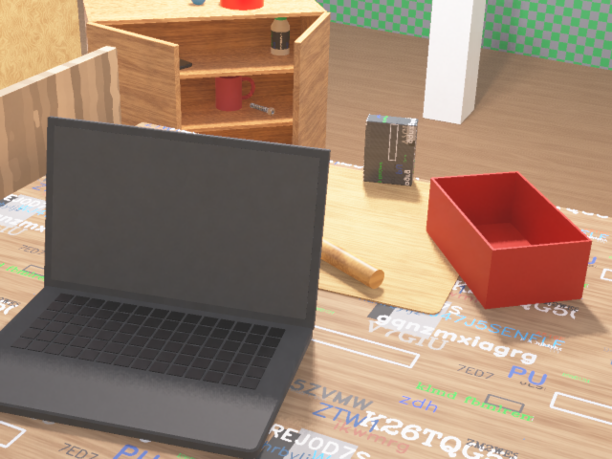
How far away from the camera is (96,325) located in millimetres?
1026

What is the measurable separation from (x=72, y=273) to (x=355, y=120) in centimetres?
255.0

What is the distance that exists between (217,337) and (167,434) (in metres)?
0.162

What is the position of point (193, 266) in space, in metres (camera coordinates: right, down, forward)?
(-0.123, 0.040, 1.050)

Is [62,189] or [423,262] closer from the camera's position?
[62,189]

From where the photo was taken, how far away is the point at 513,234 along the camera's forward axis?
1.259m

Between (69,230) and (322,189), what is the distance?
0.297m

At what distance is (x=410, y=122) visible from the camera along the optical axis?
1.362m

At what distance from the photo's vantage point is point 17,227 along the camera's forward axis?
1254mm

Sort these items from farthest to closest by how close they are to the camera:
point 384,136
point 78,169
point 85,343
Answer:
point 384,136
point 78,169
point 85,343

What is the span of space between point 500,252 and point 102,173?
1.469ft

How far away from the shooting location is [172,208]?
104.2cm

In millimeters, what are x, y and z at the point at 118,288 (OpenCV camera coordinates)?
(-211, 66, 1078)

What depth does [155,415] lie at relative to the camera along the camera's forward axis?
894 mm

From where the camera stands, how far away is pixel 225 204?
1.027m

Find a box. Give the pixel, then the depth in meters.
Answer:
[389, 149], 1.377 meters

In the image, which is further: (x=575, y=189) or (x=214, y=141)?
(x=575, y=189)

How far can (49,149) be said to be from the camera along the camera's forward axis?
3.486 ft
